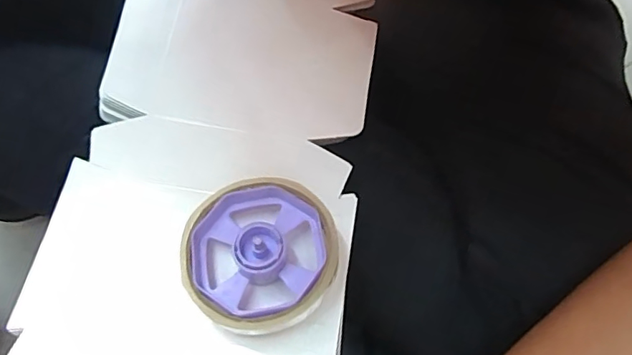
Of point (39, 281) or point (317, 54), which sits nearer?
point (39, 281)

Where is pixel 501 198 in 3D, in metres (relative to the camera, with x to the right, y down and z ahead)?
(0.146, 0.017, 0.400)

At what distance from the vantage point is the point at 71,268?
1.014ft

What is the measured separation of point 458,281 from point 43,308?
282mm

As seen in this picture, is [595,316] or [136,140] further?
[136,140]

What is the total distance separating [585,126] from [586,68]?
0.051m

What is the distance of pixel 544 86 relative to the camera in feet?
1.347

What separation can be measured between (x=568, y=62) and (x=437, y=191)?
146 mm

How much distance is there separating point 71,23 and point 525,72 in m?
0.354

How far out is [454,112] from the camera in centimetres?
44.9

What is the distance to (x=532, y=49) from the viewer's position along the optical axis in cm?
42.5

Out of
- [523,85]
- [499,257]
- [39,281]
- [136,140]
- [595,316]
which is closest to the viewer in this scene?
[595,316]

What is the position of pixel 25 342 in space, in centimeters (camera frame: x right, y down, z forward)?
(-16.0, 9.1, 28.7)

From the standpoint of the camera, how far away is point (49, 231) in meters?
0.311

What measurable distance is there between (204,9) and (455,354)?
0.310 m

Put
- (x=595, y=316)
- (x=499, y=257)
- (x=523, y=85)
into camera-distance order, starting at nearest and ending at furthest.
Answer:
(x=595, y=316)
(x=499, y=257)
(x=523, y=85)

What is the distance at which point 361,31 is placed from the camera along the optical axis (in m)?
0.372

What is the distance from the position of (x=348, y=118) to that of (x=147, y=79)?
5.59 inches

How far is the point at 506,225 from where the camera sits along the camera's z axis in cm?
38.5

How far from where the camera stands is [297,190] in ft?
0.976

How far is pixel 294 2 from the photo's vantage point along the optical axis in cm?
37.9

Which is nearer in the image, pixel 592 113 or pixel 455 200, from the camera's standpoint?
pixel 592 113

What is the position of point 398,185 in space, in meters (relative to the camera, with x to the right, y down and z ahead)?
(0.074, 0.007, 0.456)
